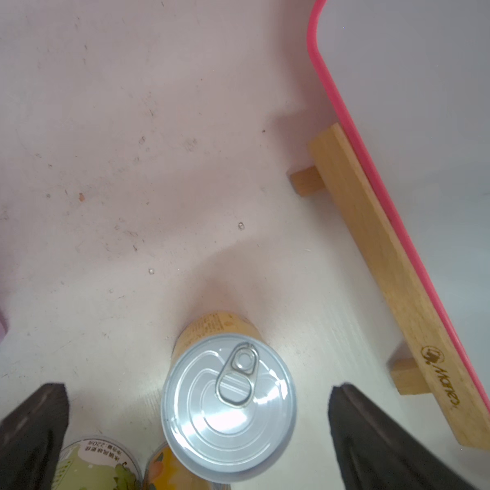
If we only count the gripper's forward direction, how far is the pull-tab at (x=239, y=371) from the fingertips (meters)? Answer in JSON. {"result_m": 0.05}
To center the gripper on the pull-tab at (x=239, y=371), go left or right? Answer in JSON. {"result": "right"}
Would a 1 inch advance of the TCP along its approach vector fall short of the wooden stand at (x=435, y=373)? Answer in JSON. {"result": true}
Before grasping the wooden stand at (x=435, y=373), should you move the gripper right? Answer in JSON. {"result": true}
